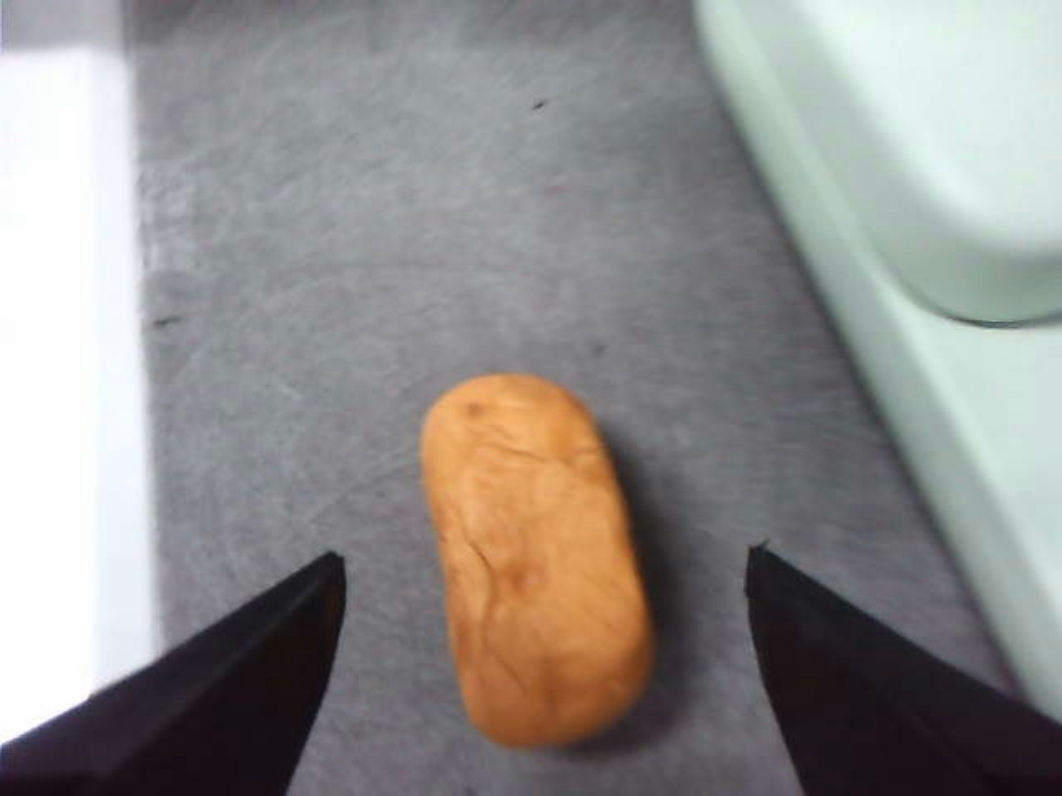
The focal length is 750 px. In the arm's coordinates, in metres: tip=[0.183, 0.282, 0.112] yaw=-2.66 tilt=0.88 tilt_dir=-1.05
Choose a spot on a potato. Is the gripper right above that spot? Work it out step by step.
Potato: pixel (533, 556)
Going straight down, the gripper lands at: (554, 634)
Gap right in the picture ≈ -0.005 m
Gap up in the picture ≈ 0.017 m
Picture right, in the arm's axes = (cos(yaw), sin(yaw)) = (cos(-2.66), sin(-2.66)) = (-0.886, -0.463)
Picture up, in the arm's axes = (-sin(yaw), cos(yaw)) = (0.463, -0.886)
Move = gap right × picture right + gap up × picture up = -0.005 × (-0.886, -0.463) + 0.017 × (0.463, -0.886) = (0.012, -0.013) m
New position = tip + move = (0.183, 0.282) + (0.012, -0.013) = (0.195, 0.269) m
Distance to move = √(0.012² + (-0.013)²) = 0.018 m
Lined up (within 0.02 m)? 0.018 < 0.02, so yes
